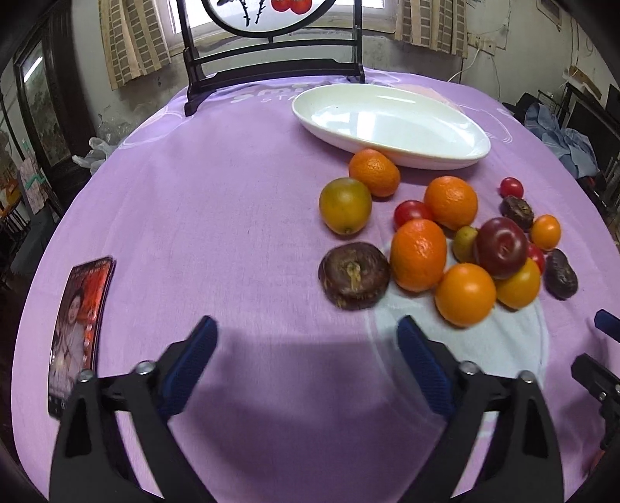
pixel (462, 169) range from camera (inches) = 8.6
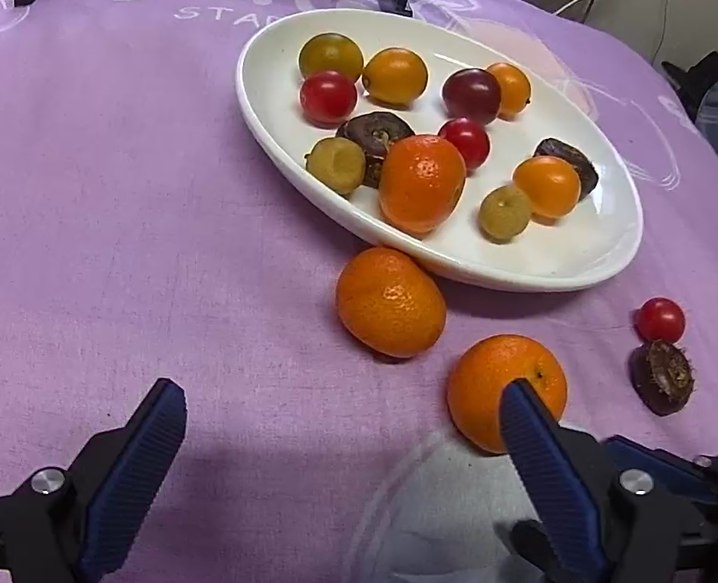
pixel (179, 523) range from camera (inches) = 5.1
